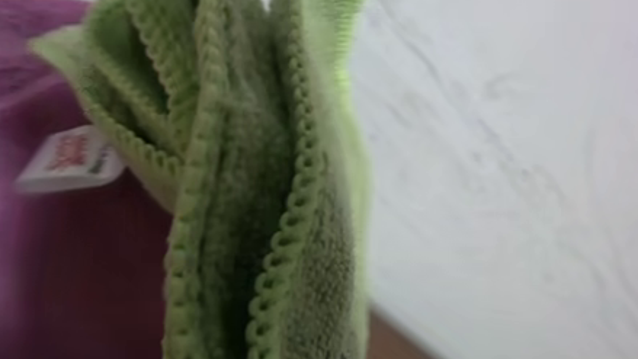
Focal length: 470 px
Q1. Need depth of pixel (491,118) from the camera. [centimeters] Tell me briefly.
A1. Around 27.1 centimetres.

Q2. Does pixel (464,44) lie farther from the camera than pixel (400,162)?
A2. No.

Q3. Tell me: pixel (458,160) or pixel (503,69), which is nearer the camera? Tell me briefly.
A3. Closer: pixel (503,69)

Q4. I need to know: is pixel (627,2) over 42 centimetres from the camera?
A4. No.

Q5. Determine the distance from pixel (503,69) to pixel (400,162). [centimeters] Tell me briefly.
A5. Around 8.1 centimetres, point to point.

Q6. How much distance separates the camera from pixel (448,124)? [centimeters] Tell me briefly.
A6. 27.7 centimetres from the camera.

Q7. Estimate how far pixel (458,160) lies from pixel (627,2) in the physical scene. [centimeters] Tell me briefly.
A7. Approximately 11.3 centimetres.

